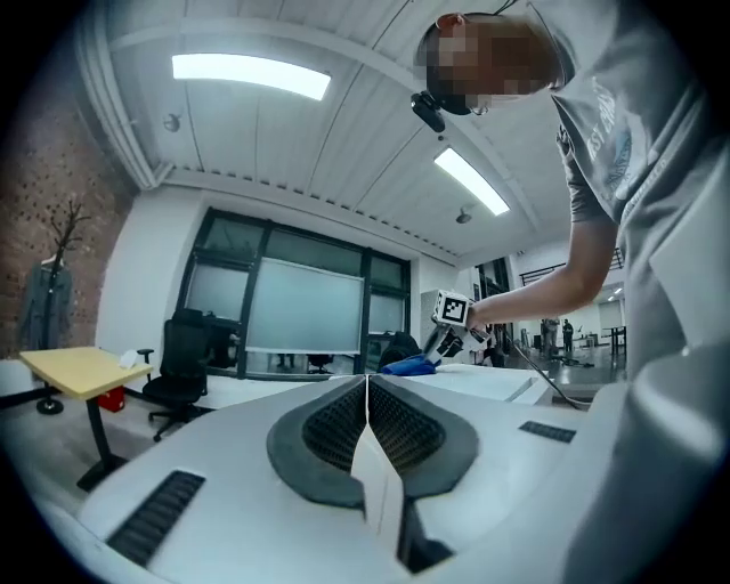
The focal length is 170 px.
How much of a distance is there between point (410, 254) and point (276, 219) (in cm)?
239.5

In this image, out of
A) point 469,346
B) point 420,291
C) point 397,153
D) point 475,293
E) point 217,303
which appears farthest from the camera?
point 475,293

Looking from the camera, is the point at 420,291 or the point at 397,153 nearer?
the point at 397,153

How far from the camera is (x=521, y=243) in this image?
2.432 meters

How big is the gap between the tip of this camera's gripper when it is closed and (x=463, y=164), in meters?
1.803

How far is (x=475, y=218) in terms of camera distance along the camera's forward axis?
92.84 inches

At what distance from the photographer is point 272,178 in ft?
6.051

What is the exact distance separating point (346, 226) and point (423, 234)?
4.774 feet

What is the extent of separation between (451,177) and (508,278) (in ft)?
17.135

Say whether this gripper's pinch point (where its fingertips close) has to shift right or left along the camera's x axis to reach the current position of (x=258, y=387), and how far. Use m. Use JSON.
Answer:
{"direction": "left", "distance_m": 1.302}

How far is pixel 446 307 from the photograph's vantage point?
14.96 inches

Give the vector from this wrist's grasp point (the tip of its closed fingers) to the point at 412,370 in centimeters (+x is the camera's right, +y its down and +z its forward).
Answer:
(10.5, 14.0, 28.6)

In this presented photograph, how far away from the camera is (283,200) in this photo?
2053mm

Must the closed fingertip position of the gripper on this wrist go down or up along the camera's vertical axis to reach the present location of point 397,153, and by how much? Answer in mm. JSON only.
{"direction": "up", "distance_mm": 1526}

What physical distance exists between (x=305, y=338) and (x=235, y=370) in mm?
1048

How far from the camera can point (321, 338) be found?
2.456 m

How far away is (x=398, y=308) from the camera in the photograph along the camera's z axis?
318.5 centimetres

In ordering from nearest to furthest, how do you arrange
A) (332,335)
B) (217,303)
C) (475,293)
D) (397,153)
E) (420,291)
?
(397,153)
(217,303)
(332,335)
(420,291)
(475,293)

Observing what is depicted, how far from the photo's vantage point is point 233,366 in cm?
183.2

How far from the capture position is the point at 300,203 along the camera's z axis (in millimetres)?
2168

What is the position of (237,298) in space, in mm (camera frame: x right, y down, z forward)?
(-1700, 83, 1972)

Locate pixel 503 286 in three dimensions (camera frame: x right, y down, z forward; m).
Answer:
(4.660, -0.174, 4.949)

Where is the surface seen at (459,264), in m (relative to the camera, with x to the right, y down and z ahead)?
(2.119, -0.640, 3.633)

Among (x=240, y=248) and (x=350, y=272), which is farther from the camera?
(x=350, y=272)

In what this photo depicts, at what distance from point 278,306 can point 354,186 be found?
191.0 cm

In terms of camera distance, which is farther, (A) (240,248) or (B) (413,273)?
(B) (413,273)

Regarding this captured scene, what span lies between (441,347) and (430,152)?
1.986 metres
